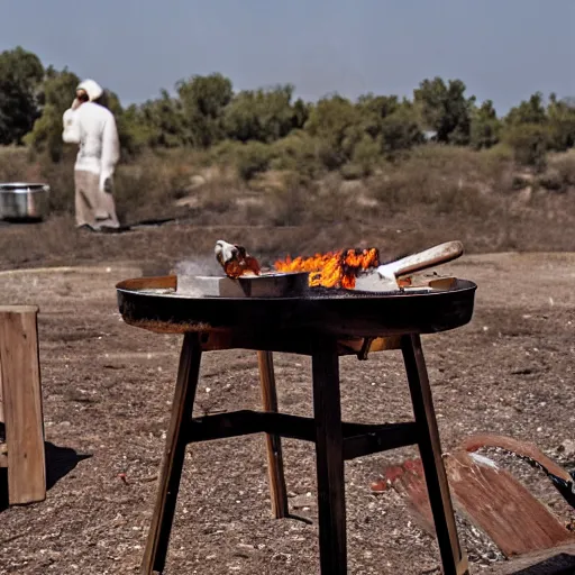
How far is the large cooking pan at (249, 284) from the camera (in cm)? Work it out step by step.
Edge pixels: (176, 285), (307, 285)
Physical span ≈ 38.2 cm
Span in pixels = 307 - 176 = 131 px
Focal length ≈ 1080 px
Depth = focal length * physical span / span in pixels = 1080 * 38.2 / 131 = 314.9 cm
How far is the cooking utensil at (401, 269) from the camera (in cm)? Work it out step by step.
Edge pixels: (353, 288), (463, 250)
Physical span ≈ 37.8 cm
Span in pixels = sqrt((463 - 353)^2 + (288 - 250)^2) = 116 px
Depth = focal length * physical span / span in pixels = 1080 * 37.8 / 116 = 351.9 cm
